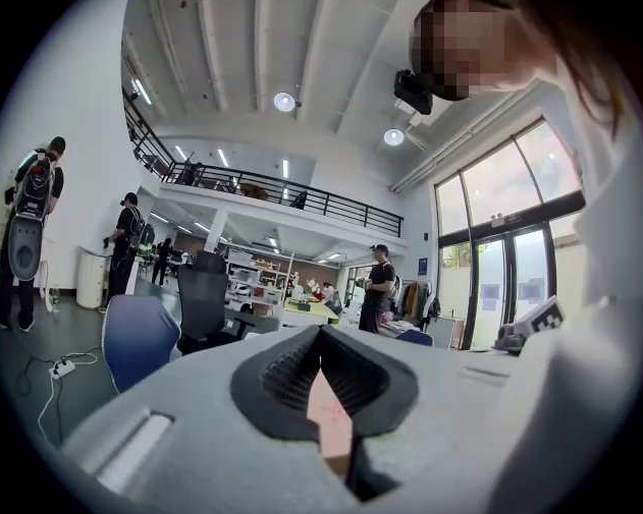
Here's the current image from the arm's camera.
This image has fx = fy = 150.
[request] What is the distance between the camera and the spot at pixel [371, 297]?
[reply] 206.6 centimetres
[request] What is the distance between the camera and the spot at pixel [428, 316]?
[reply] 277.0 centimetres
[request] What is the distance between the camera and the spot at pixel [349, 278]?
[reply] 705.9 centimetres
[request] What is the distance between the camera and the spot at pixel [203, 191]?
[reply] 324.2 centimetres
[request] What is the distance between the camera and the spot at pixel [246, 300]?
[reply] 360.6 centimetres
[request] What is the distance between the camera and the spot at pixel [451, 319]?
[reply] 236.0 centimetres
